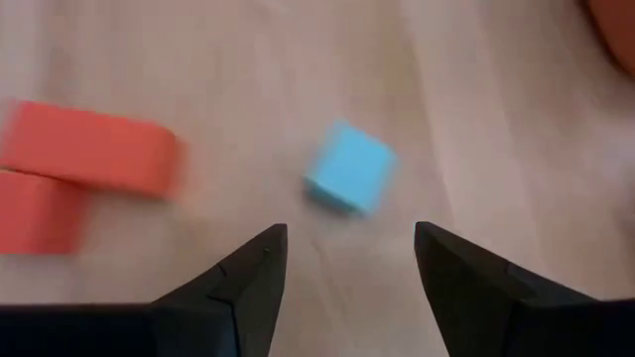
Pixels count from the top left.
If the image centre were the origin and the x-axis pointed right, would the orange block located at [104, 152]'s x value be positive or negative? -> negative
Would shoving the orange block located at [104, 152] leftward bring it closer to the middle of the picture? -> no
